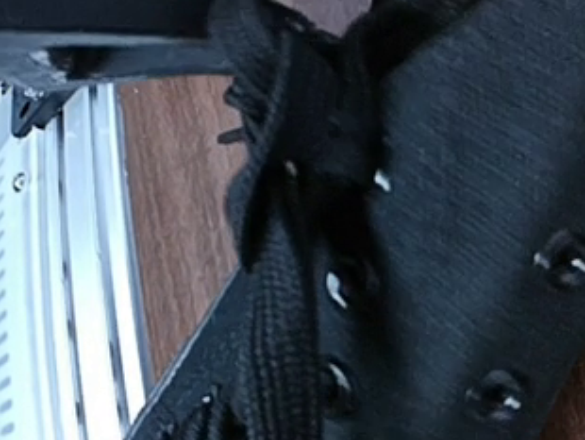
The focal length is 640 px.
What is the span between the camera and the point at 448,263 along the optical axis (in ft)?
0.246

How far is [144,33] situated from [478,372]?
0.070 meters

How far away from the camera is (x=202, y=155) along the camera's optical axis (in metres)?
0.208

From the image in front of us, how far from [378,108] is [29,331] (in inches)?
9.39

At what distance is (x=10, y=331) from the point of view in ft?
0.921

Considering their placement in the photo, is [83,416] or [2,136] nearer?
[83,416]

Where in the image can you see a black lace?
(278, 350)

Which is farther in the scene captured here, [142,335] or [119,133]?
[119,133]

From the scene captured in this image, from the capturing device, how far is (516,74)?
7.0 cm

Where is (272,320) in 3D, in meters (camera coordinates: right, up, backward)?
(-0.002, -0.012, -0.075)

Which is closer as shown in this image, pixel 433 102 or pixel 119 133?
pixel 433 102

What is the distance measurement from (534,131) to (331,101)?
0.024 m

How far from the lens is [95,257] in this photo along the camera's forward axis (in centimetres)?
24.1

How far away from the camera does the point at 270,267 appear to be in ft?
0.245

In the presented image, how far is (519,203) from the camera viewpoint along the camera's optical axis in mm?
71

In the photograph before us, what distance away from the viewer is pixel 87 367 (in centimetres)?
23.2

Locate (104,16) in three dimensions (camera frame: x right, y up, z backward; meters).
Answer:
(-0.029, 0.032, -0.093)
